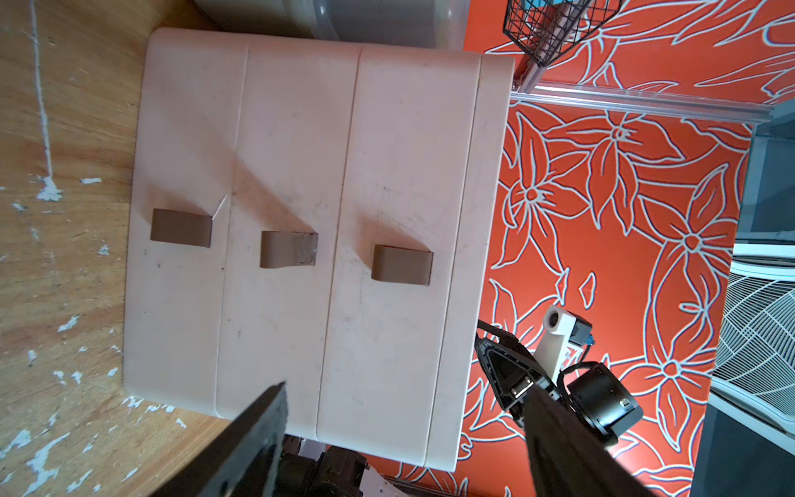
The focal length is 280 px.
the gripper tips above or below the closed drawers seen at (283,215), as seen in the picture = Below.
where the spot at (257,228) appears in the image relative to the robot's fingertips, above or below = Above.
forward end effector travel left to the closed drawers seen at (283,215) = 0.11 m.
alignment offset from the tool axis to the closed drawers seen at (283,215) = 0.08 m left, then 0.02 m up.
